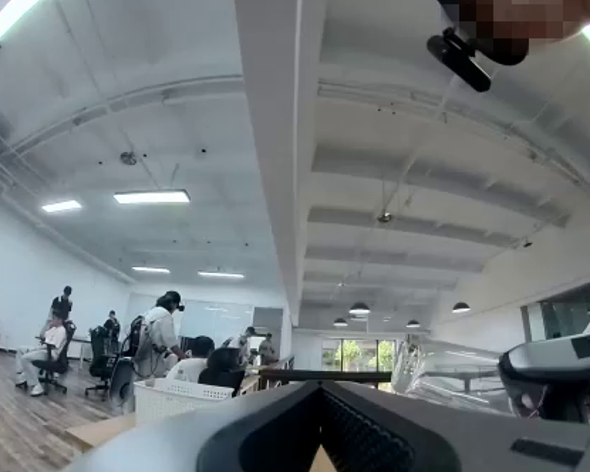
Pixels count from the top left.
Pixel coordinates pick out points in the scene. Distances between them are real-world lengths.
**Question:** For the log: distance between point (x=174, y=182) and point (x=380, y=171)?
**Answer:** Point (x=174, y=182) and point (x=380, y=171) are 3.42 meters apart.

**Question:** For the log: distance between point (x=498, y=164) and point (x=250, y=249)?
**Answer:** Point (x=498, y=164) and point (x=250, y=249) are 5.60 meters apart.

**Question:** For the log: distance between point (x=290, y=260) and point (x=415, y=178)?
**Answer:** Point (x=290, y=260) and point (x=415, y=178) are 2.27 meters apart.

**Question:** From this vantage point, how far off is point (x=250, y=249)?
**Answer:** The z-distance from the camera to point (x=250, y=249) is 5.82 meters.

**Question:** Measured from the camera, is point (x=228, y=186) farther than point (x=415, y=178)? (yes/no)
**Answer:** Yes.

